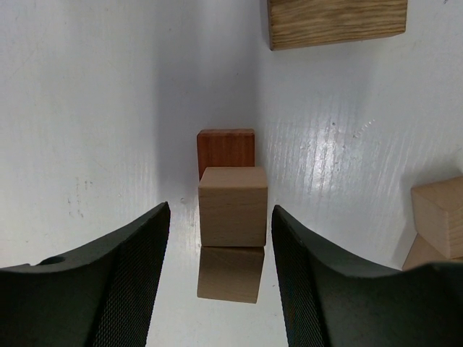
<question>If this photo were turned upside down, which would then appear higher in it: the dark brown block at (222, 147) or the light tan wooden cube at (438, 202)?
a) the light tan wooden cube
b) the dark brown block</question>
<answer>a)</answer>
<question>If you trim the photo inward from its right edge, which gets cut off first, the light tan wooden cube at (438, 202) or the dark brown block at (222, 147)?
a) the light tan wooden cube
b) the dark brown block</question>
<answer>a)</answer>
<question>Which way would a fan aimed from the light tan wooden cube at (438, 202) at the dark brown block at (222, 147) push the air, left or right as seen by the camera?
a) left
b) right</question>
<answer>a)</answer>
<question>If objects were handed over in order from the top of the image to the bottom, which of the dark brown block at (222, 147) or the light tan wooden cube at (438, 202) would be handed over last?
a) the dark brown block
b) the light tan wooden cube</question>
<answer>b)</answer>
